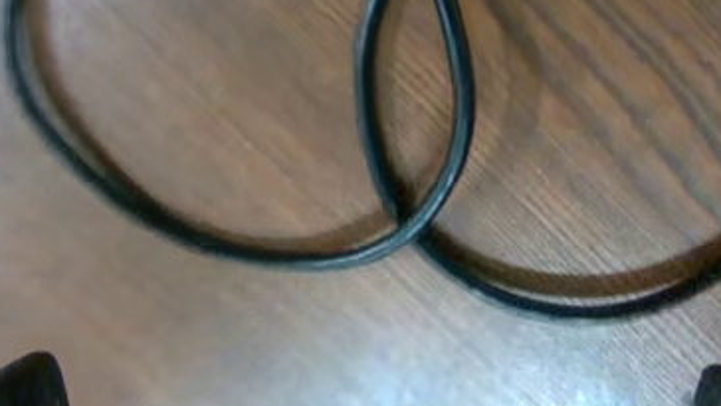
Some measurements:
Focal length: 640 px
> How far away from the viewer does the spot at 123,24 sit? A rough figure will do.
It's about 7 inches away.
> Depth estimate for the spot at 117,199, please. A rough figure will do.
Estimated at 8 inches.
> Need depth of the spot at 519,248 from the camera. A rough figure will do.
Its depth is about 7 inches.
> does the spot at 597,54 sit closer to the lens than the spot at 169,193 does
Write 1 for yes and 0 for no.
1
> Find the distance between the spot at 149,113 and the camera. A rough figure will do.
Around 8 inches.
